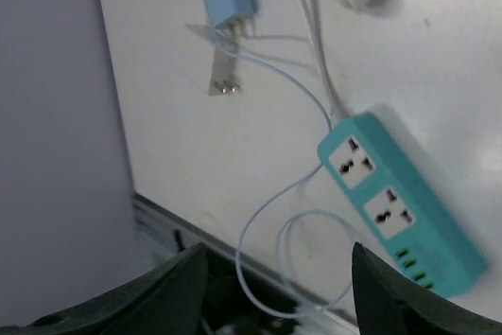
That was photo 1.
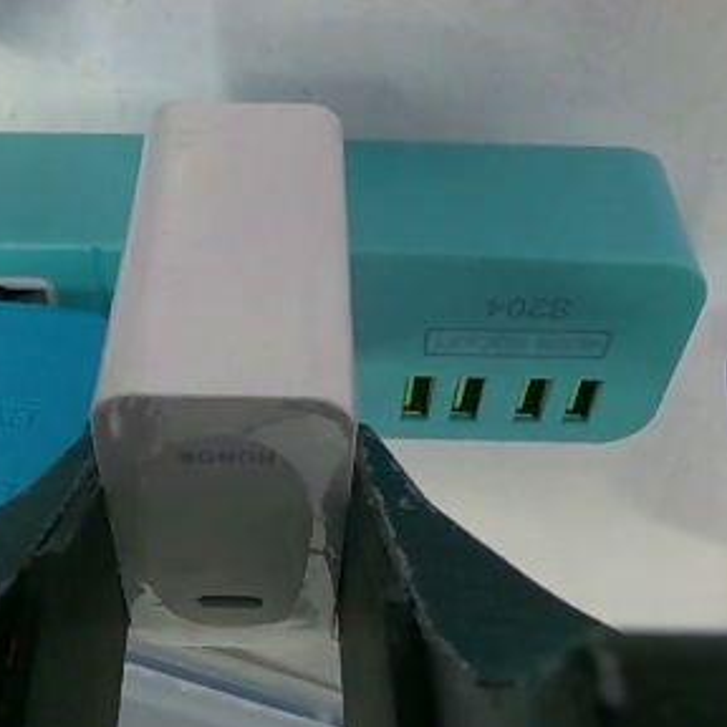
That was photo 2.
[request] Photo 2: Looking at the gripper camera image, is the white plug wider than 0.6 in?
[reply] yes
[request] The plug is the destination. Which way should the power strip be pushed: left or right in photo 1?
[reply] left
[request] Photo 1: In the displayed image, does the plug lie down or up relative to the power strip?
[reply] up
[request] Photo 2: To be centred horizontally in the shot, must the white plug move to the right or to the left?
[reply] right
